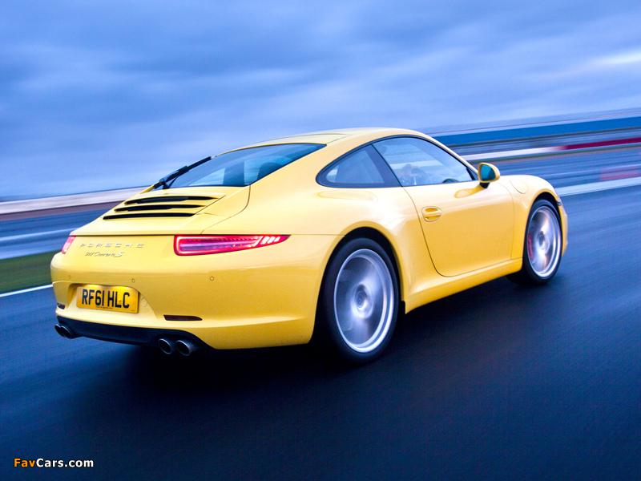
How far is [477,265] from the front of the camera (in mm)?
4449

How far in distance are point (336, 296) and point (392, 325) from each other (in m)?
0.47

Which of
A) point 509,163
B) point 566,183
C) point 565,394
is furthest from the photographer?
point 509,163

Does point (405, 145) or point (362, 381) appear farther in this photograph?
point (405, 145)

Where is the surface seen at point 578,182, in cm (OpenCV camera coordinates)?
(648, -146, 1583)

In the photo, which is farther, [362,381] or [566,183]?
[566,183]

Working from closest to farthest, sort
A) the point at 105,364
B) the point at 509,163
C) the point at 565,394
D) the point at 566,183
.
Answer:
the point at 565,394, the point at 105,364, the point at 566,183, the point at 509,163

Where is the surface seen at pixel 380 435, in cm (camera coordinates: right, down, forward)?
(26, 83, 269)

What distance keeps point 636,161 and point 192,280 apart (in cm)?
2289

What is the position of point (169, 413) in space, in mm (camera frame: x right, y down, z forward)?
(-735, 840, 3072)

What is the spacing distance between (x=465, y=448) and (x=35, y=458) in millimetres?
1817

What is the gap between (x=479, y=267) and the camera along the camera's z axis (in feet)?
14.7

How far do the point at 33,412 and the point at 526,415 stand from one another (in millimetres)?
2417

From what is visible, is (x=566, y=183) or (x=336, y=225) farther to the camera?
(x=566, y=183)

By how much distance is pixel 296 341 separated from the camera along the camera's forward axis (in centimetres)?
320

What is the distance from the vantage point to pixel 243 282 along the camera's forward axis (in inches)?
118

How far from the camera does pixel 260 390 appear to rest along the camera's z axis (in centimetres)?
331

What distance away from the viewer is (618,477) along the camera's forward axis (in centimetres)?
226

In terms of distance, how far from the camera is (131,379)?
3604 millimetres

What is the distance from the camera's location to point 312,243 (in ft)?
10.5

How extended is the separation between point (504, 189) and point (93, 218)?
13087 millimetres

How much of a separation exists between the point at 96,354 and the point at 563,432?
291cm

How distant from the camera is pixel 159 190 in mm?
3951
